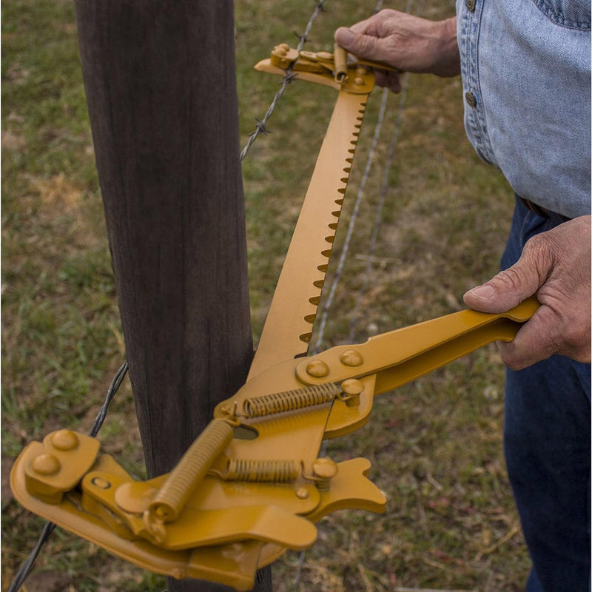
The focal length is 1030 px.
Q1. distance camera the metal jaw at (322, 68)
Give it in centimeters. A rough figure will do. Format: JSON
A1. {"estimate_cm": 120}

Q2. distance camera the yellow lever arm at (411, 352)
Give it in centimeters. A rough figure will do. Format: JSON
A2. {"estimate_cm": 83}

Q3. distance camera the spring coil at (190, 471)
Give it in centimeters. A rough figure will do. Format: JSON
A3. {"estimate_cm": 71}

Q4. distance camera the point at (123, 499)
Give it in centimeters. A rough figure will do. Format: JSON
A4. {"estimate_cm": 71}

